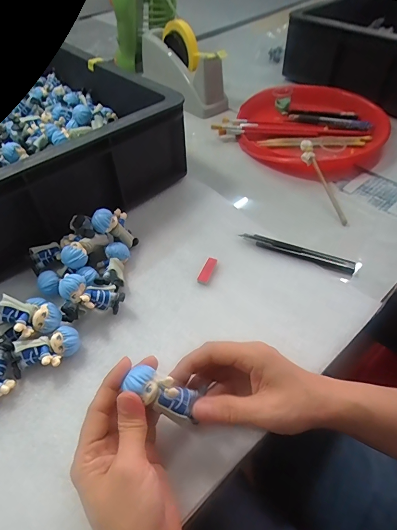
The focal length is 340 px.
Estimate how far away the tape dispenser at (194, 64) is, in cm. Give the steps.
Edges: (142, 35), (228, 107)
Actual size ≈ 21.9 cm
Size in the image = √((228 − 142)² + (107 − 35)²) = 112 px
Distance from the camera = focal length × actual size ÷ size in the image = 340 × 21.9 ÷ 112 = 66.5 cm
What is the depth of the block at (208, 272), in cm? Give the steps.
Edges: (214, 258), (201, 284)
Actual size ≈ 3.4 cm
Size in the image = √((214 − 201)² + (284 − 258)²) = 29 px
Distance from the camera = focal length × actual size ÷ size in the image = 340 × 3.4 ÷ 29 = 39.9 cm
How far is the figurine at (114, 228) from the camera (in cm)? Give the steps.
Edges: (91, 218), (138, 241)
Actual size ≈ 6.3 cm
Size in the image = √((138 − 91)² + (241 − 218)²) = 52 px
Distance from the camera = focal length × actual size ÷ size in the image = 340 × 6.3 ÷ 52 = 41.2 cm
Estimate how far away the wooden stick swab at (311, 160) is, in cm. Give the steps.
Edges: (303, 140), (342, 225)
Actual size ≈ 13.2 cm
Size in the image = √((342 − 303)² + (225 − 140)²) = 94 px
Distance from the camera = focal length × actual size ÷ size in the image = 340 × 13.2 ÷ 94 = 47.7 cm
